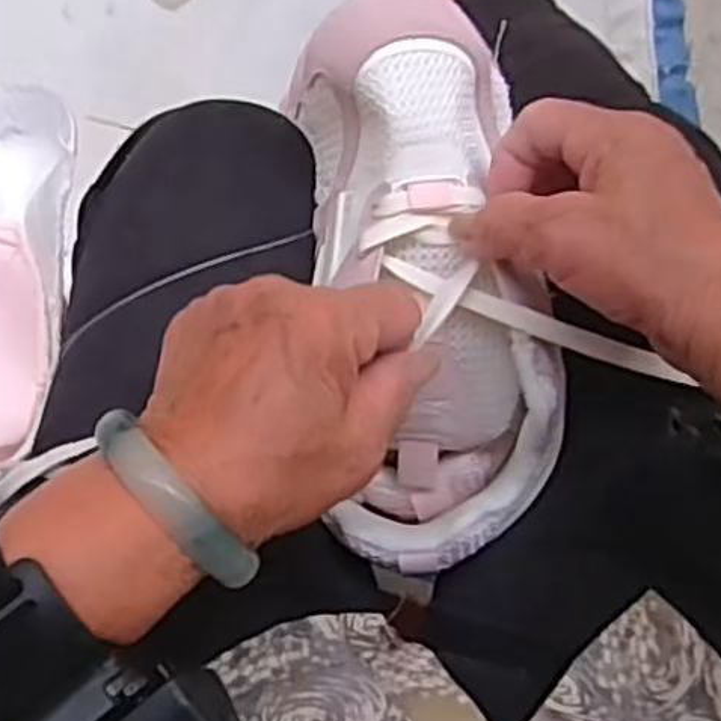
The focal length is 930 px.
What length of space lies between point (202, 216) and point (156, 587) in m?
0.174

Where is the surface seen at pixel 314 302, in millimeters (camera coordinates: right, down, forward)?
(-15, -18, 280)

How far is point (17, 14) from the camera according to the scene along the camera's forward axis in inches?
30.33

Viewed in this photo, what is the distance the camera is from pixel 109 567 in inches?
9.95

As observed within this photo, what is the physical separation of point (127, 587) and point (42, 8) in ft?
2.186

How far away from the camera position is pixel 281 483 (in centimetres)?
26.8

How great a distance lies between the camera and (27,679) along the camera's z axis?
0.245 metres

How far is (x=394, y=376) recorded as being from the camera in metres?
0.311

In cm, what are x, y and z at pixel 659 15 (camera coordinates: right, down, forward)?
(22.9, -27.2, 76.6)

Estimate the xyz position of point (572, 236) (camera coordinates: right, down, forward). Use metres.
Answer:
(0.066, -0.040, 0.311)

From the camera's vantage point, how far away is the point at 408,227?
0.361m

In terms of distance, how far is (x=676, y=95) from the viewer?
0.771 meters

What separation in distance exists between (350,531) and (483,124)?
6.88 inches

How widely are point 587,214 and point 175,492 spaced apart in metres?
0.158

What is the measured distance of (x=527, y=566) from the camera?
39.8 centimetres

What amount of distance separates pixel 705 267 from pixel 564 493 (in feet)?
0.421

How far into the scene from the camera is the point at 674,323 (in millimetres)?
300
